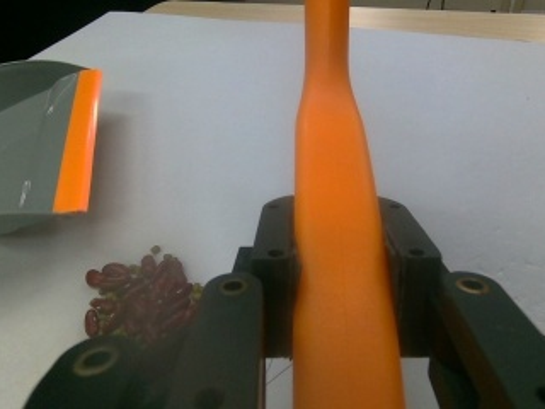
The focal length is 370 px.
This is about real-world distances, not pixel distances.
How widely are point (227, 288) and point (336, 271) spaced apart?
2.4 centimetres

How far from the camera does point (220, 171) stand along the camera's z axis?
0.854 feet

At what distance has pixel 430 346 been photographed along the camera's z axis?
0.075 metres

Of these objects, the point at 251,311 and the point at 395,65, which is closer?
the point at 251,311

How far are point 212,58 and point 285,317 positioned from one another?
362mm

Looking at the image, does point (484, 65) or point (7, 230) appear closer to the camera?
point (7, 230)

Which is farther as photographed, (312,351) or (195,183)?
(195,183)

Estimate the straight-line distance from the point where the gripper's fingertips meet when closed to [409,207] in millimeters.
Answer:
110

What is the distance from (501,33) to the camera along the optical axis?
0.337 m

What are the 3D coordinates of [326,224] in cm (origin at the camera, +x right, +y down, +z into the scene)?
(1.3, 0.5, 8.9)

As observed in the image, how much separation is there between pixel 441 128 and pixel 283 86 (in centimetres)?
14.1

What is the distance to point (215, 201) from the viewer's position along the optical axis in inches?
9.49

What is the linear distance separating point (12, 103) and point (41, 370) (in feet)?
0.902

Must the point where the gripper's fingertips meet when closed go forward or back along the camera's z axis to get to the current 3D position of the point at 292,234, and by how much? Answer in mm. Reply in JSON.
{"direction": "back", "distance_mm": 22}

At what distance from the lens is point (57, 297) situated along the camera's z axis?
21.7cm

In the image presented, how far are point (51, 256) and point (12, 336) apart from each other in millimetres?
51

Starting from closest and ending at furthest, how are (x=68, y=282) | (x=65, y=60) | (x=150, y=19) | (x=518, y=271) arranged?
(x=518, y=271)
(x=68, y=282)
(x=65, y=60)
(x=150, y=19)

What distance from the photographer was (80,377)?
0.055 m

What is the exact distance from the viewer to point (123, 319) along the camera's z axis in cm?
19.5

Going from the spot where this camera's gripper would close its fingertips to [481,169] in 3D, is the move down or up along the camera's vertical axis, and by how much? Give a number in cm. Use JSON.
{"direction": "up", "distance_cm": 2.7}

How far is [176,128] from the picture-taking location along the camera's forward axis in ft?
1.018

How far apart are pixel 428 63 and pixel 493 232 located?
176mm

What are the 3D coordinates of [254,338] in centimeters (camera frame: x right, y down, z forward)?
(-0.3, 2.1, 5.7)

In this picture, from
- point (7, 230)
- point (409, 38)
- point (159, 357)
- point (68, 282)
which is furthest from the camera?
point (409, 38)

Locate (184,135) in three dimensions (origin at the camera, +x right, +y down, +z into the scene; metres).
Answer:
(-0.069, -0.055, 0.301)

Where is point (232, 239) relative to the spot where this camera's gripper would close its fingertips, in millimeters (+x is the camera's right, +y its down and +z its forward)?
(-40, 14, 105)

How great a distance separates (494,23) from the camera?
35.6 cm
